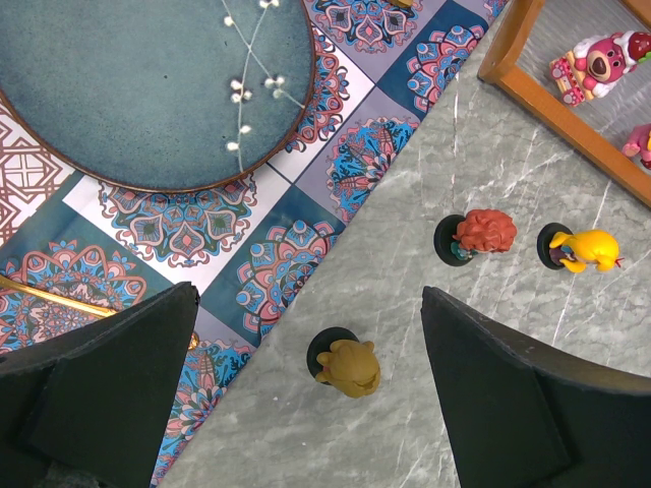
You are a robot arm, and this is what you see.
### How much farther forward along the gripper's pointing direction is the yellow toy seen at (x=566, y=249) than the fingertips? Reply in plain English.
Approximately 152 millimetres.

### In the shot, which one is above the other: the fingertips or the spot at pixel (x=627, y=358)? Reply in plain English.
The fingertips appear above the spot at pixel (x=627, y=358) in the shot.

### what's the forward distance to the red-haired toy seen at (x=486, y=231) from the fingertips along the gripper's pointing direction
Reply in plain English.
127 millimetres along the approach axis.

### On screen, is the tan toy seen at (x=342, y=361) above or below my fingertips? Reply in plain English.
The tan toy seen at (x=342, y=361) appears below the fingertips in the image.

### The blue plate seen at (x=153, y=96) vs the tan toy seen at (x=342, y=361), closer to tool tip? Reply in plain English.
The tan toy is the closer one.

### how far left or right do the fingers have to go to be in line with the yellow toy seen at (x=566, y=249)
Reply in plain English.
Approximately 228 millimetres right.

